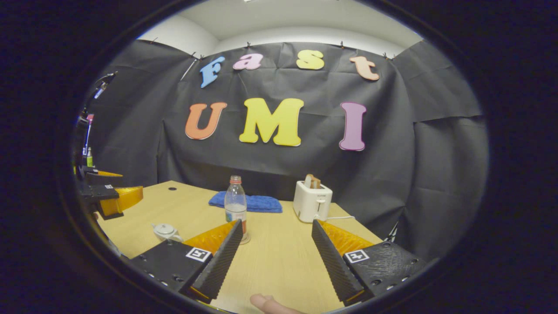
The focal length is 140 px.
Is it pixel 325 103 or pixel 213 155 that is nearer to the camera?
pixel 325 103

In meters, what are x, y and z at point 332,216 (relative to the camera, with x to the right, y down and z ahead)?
(0.247, 0.299, 0.581)

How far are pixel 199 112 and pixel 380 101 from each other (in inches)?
48.34

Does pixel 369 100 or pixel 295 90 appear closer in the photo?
pixel 369 100

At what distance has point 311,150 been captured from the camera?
28.70 inches

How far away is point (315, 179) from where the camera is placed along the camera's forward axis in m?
0.629

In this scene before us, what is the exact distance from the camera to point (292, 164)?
75.0 cm

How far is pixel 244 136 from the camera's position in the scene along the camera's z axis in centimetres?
79.5

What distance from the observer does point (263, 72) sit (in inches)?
30.52

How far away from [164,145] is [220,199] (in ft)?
2.729

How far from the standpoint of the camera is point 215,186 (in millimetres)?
820

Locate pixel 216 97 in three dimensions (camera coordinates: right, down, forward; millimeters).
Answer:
(-462, -519, 849)

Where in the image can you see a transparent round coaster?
[245, 239]

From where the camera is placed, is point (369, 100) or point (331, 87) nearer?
point (369, 100)

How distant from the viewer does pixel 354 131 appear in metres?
0.652

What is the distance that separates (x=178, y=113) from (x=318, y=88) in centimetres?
110.0

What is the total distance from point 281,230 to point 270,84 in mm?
902

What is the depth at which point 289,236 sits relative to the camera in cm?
40.9
